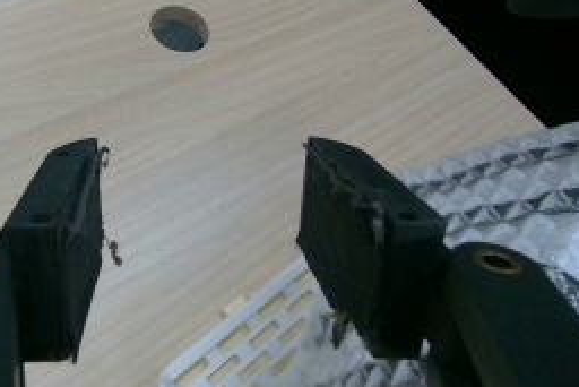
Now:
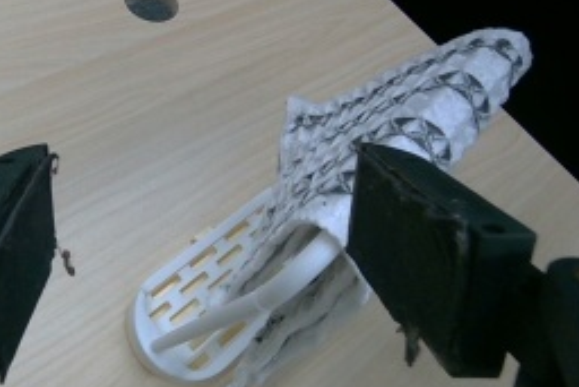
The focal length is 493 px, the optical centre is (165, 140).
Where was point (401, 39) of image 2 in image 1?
[455, 71]
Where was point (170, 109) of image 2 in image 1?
[199, 155]
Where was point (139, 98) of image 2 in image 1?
[164, 141]
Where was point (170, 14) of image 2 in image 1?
[200, 43]
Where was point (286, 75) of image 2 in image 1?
[327, 114]
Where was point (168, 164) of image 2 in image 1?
[196, 219]
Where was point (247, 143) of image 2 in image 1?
[284, 195]
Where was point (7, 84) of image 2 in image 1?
[19, 125]
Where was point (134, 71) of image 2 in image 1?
[160, 109]
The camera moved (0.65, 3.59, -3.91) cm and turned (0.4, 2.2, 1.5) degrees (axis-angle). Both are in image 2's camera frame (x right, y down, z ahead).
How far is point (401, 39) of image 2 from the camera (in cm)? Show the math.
In image 1: (455, 71)
Lens distortion: small
Without the rotation = (455, 71) rotated by (-0.4, -2.2, -1.5) degrees = (428, 69)
Disparity in y = 69 - 39 = 30 px
Pixels from centre = 69 - 140 = -71 px
Depth = (focal length * move down - pixels from centre * move ahead) / disparity = (493 * 3.59 - (-71) * (-3.91)) / 30 = (1769.87 - 277.61) / 30 = 1492.26 / 30 = 49.7 cm
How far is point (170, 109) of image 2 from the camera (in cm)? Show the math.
In image 1: (199, 155)
Lens distortion: small
Without the rotation = (199, 155) rotated by (-0.4, -2.2, -1.5) degrees = (180, 158)
Disparity in y = 158 - 109 = 49 px
Pixels from centre = 158 - 140 = 18 px
Depth = (focal length * move down - pixels from centre * move ahead) / disparity = (493 * 3.59 - 18 * (-3.91)) / 49 = (1769.87 - (-70.38)) / 49 = 1840.25 / 49 = 37.6 cm
